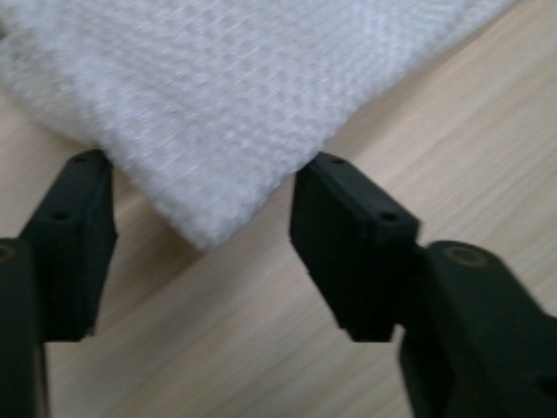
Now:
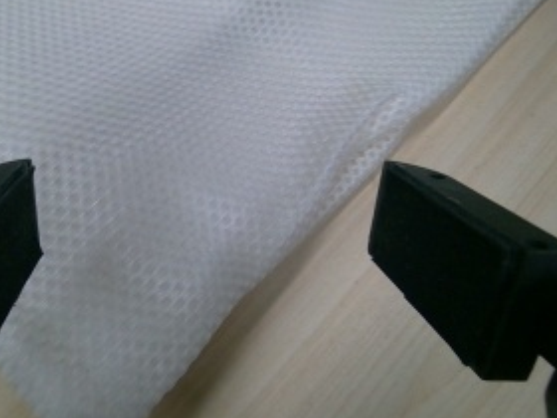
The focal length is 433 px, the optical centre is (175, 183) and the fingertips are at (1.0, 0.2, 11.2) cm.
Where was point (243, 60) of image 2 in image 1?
out of view
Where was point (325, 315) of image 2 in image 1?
[400, 170]
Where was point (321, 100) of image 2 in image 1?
out of view
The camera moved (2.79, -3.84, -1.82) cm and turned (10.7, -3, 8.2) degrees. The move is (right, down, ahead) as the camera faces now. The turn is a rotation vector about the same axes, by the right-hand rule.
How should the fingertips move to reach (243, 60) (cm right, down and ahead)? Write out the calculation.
In image 1: out of view, so can't triangulate
Depth by eye ≈ 18.7 cm
Right of the camera = (x − centre x) × depth ÷ focal length = (243 − 175) × 18.7 ÷ 433 = 2.9 cm
Down from the camera = (y − centre y) × depth ÷ focal length = (60 − 183) × 18.7 ÷ 433 = -5.3 cm
Offset = (right, down, depth) − fingertips = (2.9, -5.3, 18.7) − (1.0, 0.2, 11.2) = (1.9, -5.5, 7.5) cm
Between the fingers? no
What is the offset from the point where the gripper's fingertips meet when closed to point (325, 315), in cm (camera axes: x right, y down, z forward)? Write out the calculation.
In image 1: (400, 170)
Lens distortion: small
With the camera's turn undone = (400, 170) rotated by (-10.7, 3, -8.2) degrees = (432, 217)
Parallax in x = 432 − 325 = 107 px
Pixels from centre = 432 − 175 = 257 px
Depth = (focal length × move right − pixels from centre × move ahead) ÷ parallax = (433 × 2.79 − 257 × (-1.82)) ÷ 107 = (1208.07 − (-467.74)) ÷ 107 = 1675.81 ÷ 107 = 15.7 cm
Right of the camera = (x − centre x) × depth ÷ focal length = (325 − 175) × 15.7 ÷ 433 = 5.4 cm
Down from the camera = (y − centre y) × depth ÷ focal length = (315 − 183) × 15.7 ÷ 433 = 4.8 cm
Offset = (right, down, depth) − fingertips = (5.4, 4.8, 15.7) − (1.0, 0.2, 11.2) = (4.4, 4.6, 4.5) cm
Between the fingers? no
